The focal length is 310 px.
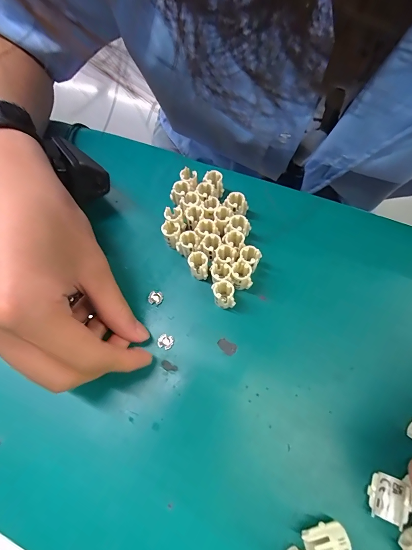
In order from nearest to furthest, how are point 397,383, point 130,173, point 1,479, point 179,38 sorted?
point 1,479 < point 397,383 < point 179,38 < point 130,173

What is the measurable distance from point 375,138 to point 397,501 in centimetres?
25.9

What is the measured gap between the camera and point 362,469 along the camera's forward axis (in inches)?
7.39

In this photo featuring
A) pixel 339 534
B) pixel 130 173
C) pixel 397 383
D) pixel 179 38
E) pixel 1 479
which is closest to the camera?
pixel 339 534

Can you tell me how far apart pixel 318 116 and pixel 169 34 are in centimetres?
14.8

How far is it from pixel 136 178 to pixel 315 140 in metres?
0.184

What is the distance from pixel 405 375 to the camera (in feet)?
0.747

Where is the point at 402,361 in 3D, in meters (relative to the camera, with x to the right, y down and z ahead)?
(0.150, 0.066, 0.235)

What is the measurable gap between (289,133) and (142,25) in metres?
0.158

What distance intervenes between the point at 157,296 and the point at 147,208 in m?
0.089

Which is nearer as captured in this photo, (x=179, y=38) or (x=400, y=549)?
(x=400, y=549)

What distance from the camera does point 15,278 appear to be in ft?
0.462

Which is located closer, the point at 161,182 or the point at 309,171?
the point at 161,182

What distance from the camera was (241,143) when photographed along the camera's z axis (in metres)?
0.327

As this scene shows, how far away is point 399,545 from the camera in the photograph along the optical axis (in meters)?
0.165

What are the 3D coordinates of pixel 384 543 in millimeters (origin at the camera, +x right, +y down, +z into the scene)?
(97, 147, 168)

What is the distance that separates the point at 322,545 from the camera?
0.161 m

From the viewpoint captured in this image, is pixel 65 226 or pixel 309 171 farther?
pixel 309 171

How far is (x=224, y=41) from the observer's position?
0.250m

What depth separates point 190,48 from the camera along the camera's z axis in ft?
0.835

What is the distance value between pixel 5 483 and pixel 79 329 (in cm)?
11.8

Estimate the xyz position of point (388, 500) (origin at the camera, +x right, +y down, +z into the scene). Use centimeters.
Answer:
(9.9, 12.3, 16.7)

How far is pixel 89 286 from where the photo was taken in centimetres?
18.3
